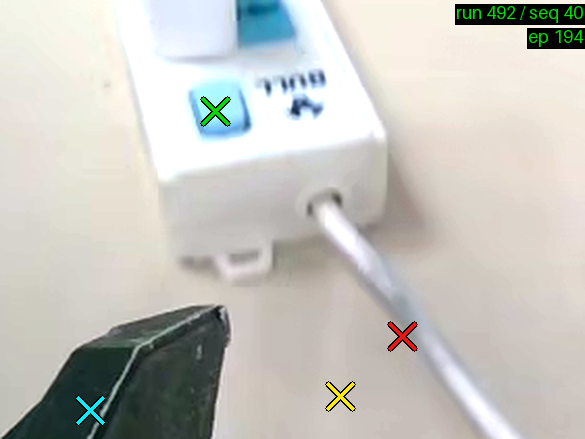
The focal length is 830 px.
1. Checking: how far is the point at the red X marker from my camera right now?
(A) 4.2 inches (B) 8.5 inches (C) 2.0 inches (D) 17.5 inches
B
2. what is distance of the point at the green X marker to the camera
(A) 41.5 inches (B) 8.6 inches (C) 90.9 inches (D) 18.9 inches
B
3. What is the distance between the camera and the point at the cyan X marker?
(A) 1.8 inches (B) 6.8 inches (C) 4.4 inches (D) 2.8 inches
D
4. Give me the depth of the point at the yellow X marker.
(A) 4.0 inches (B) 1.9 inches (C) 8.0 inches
C
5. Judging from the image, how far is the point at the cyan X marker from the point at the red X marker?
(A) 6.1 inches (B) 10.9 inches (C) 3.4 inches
A
